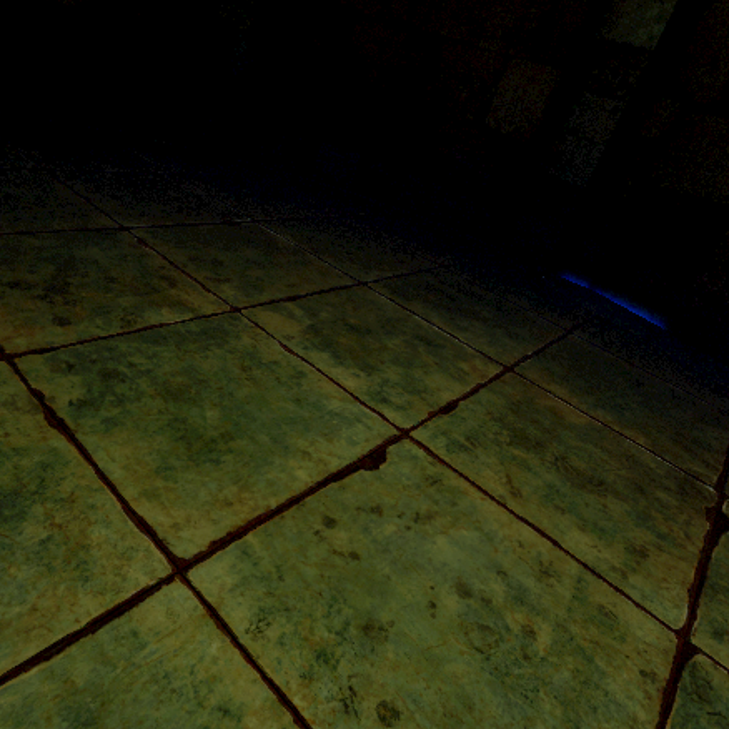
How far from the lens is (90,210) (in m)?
3.29

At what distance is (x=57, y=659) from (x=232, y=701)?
0.40 metres

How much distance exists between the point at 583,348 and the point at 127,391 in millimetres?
3037

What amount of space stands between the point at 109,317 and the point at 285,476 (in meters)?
1.18

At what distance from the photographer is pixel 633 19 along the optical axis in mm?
4237

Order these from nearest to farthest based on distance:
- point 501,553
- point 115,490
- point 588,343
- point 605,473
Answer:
point 115,490 < point 501,553 < point 605,473 < point 588,343

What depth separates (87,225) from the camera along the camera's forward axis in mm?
3083

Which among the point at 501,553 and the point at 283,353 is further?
the point at 283,353

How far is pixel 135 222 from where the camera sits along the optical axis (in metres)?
3.35

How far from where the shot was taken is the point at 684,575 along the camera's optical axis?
2100mm

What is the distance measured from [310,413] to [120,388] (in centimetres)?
75

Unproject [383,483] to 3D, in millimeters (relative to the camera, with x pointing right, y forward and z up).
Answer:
(61, 1985, -430)

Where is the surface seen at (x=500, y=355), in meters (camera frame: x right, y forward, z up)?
(0.80, 3.29, 0.06)

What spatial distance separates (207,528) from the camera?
5.14 feet

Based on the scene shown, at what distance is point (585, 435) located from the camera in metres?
2.77

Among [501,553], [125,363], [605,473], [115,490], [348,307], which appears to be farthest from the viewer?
[348,307]

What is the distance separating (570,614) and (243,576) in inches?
40.2

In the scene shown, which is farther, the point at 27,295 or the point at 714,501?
the point at 714,501

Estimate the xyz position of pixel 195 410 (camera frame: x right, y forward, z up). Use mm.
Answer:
(-648, 1987, -171)

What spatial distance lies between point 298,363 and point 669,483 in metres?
1.80

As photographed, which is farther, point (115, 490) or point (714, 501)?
point (714, 501)

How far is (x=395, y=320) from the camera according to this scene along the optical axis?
3.26 metres

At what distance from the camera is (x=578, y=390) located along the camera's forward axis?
320cm
